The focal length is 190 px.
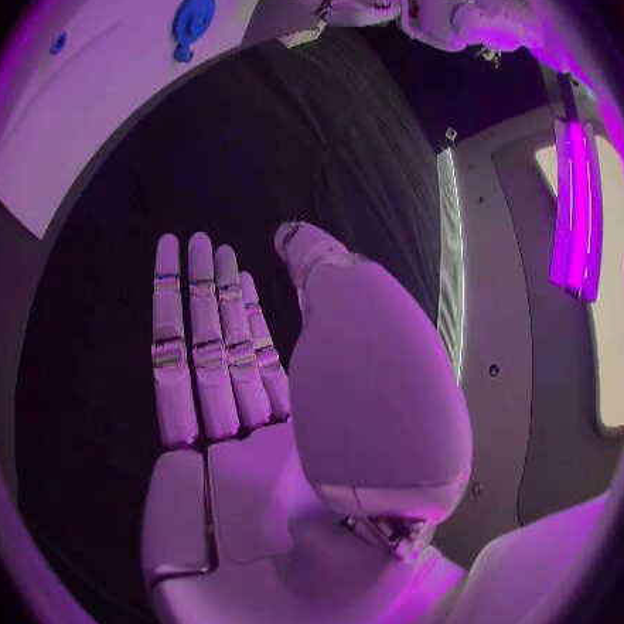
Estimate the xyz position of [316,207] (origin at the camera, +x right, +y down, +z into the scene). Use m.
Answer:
(0.018, -0.334, 0.718)

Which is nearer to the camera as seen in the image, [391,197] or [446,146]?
[391,197]

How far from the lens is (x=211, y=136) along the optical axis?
0.47 m

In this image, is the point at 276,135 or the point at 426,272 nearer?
the point at 276,135

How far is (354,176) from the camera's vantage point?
854 millimetres

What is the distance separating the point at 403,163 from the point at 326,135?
794 mm

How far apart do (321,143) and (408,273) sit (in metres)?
0.76

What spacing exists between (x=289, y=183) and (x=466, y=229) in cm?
170.0

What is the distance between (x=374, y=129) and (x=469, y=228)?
3.798ft

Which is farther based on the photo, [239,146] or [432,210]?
[432,210]

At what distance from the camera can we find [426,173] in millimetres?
1464

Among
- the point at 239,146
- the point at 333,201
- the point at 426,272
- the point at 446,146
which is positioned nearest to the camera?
the point at 239,146

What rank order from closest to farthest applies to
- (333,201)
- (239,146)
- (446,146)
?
(239,146), (333,201), (446,146)

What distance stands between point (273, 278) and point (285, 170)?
345 mm

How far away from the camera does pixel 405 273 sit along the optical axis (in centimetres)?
105.6

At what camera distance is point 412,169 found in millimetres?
1269

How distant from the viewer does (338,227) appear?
0.78 meters

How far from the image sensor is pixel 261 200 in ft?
1.93

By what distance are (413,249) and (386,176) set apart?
1.375 ft

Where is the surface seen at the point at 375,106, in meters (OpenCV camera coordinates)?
(0.492, -1.237, 1.076)

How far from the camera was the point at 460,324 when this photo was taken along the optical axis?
1.21 m

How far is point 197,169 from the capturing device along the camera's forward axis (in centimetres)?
45.2

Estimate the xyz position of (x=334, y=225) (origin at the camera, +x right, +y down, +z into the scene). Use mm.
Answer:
(96, -290, 768)
